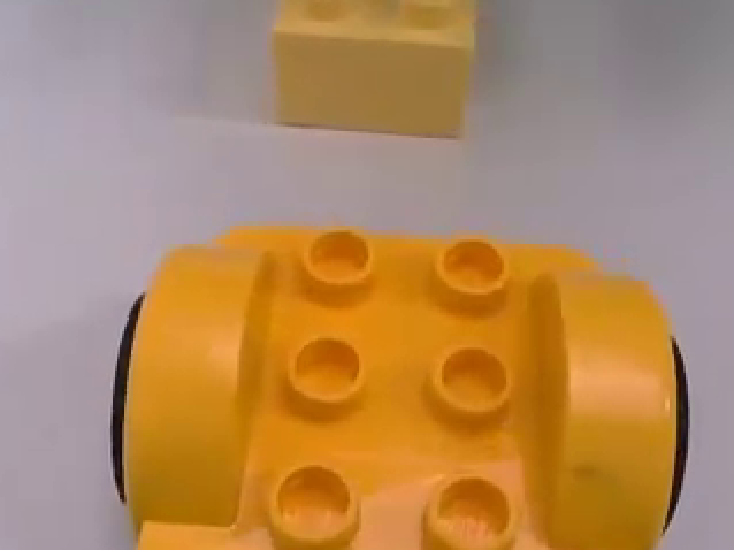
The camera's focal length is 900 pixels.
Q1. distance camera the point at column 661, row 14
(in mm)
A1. It's 186 millimeters away.

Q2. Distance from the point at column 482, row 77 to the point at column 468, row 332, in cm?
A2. About 7.8 centimeters.

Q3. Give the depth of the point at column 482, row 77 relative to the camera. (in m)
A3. It's 0.171 meters away.

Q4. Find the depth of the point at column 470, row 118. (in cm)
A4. It's roughly 16.3 centimeters from the lens.

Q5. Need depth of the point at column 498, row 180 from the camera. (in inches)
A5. About 6.0 inches from the camera.

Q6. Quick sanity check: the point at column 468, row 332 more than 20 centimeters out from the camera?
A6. No.

